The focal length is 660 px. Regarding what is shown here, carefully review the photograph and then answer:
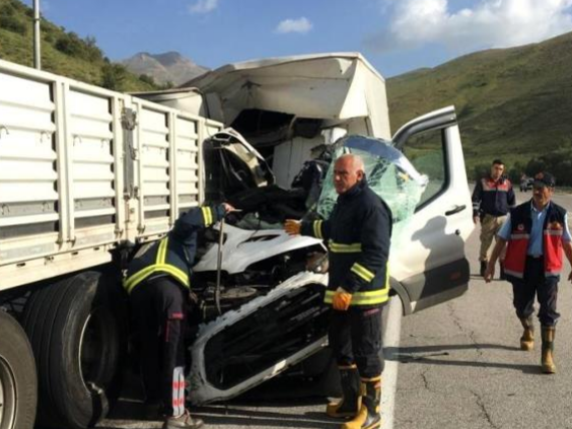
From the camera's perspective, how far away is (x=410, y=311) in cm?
541

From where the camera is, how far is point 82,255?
13.6 feet

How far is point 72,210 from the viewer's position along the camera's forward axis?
155 inches

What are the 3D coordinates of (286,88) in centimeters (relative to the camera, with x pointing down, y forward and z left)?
(-127, 663, 0)

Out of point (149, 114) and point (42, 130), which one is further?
point (149, 114)

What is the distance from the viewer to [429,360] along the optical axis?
5.94m

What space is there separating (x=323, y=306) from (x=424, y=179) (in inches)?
58.7

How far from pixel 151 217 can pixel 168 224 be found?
0.34m

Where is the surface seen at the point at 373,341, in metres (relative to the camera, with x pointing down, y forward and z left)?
(0.85, 4.41, -0.59)

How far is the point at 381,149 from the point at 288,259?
1.20 metres

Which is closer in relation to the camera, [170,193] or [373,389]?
[373,389]

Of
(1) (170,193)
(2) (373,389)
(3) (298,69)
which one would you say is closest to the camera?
(2) (373,389)

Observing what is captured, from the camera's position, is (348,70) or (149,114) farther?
(348,70)

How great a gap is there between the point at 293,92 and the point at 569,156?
215ft

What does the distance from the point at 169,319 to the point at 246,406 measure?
102cm

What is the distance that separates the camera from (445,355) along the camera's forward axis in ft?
20.0

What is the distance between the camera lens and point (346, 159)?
14.5 feet

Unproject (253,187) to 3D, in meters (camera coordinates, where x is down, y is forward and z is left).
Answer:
(-0.27, 6.42, 0.32)

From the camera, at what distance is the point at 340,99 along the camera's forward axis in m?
6.38

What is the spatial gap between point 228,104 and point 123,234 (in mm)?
2631

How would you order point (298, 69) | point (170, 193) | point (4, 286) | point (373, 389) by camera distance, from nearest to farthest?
1. point (4, 286)
2. point (373, 389)
3. point (170, 193)
4. point (298, 69)

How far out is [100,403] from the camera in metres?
4.28

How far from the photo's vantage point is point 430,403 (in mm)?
4847
